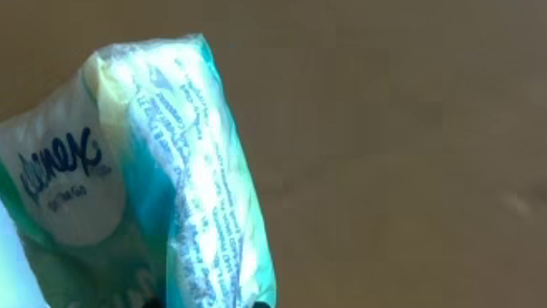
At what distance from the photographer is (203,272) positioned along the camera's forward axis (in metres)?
0.076

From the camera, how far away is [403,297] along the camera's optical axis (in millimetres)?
237

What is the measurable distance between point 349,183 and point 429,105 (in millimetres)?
45

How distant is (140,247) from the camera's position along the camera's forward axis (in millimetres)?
81

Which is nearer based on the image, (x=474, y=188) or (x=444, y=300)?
(x=474, y=188)

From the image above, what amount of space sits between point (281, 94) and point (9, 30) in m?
0.139

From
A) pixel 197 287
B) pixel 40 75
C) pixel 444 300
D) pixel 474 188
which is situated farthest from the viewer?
pixel 40 75

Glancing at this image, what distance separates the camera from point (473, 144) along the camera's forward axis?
20.4 centimetres

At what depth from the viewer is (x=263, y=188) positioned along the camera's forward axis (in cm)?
23.8

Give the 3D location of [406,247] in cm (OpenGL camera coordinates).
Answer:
(5.4, -3.8, -22.7)

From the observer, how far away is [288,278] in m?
0.250

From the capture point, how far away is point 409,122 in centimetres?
20.8

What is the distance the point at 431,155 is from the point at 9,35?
0.659 feet

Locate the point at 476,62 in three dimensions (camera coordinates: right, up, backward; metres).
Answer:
(0.070, 0.032, -0.193)

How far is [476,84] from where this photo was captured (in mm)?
196

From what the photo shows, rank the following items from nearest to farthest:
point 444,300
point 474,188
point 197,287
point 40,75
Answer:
1. point 197,287
2. point 474,188
3. point 444,300
4. point 40,75

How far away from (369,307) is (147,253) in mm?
182

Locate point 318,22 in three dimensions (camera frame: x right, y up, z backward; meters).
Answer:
(0.017, 0.050, -0.204)

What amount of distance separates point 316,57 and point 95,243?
0.466ft

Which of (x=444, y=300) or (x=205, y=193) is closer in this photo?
(x=205, y=193)

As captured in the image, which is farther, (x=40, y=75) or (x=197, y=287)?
(x=40, y=75)

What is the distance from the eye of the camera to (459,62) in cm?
19.5
